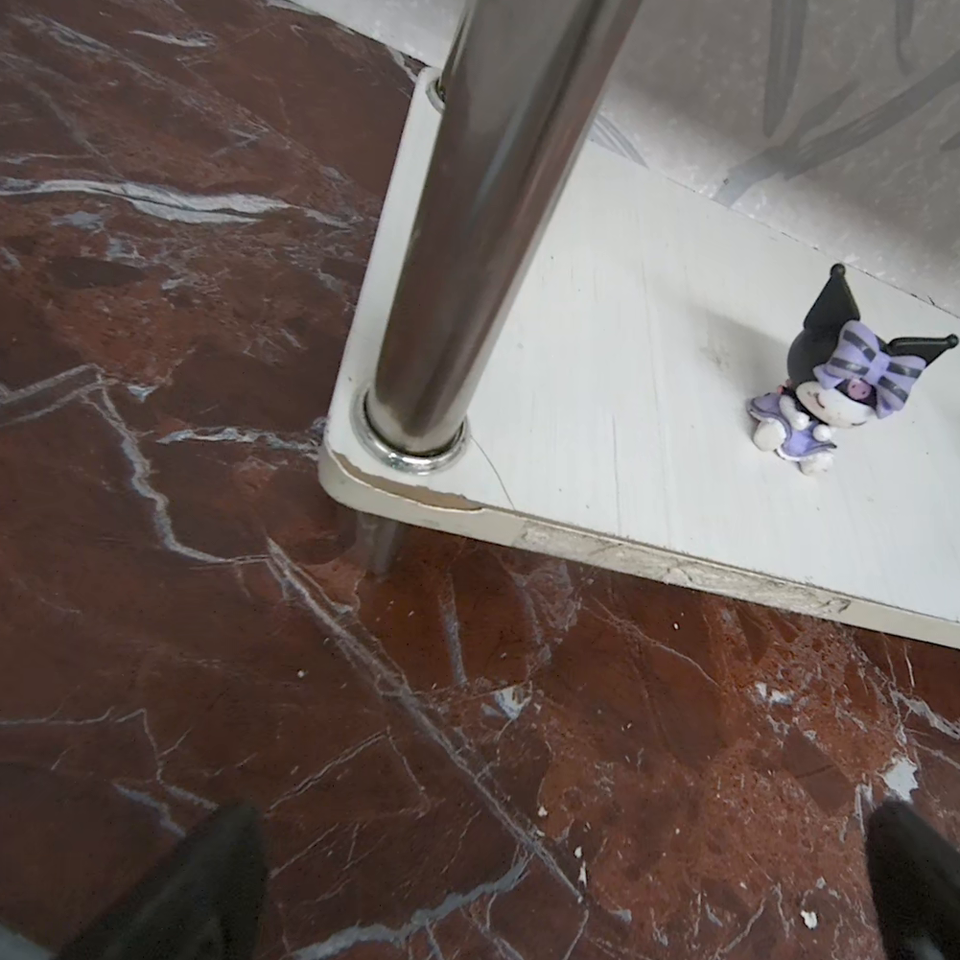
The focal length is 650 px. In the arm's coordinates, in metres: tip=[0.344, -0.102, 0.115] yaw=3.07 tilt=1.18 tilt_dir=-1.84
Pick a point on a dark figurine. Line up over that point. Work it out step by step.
Dark figurine: pixel (854, 374)
Going straight down, the gripper lands at: (395, 927)
Offset right in the picture ~ 0.097 m
Offset up in the picture ~ 0.129 m
Picture right, in the arm's axes = (cos(yaw), sin(yaw)) = (cos(3.07), sin(3.07)) = (-0.997, 0.072)
Picture up, in the arm's axes = (-sin(yaw), cos(yaw)) = (-0.072, -0.997)
Move = offset right * picture right + offset up * picture up = 0.097 * (-0.997, 0.072) + 0.129 * (-0.072, -0.997) = (-0.106, -0.122) m
Goal = tip + move = (0.344, -0.102) + (-0.106, -0.122) = (0.238, -0.224) m
Length of the move = sqrt((-0.106)**2 + (-0.122)**2) = 0.162 m
Lined up to begin with (within 0.02 m)? 0.162 >= 0.02, so no
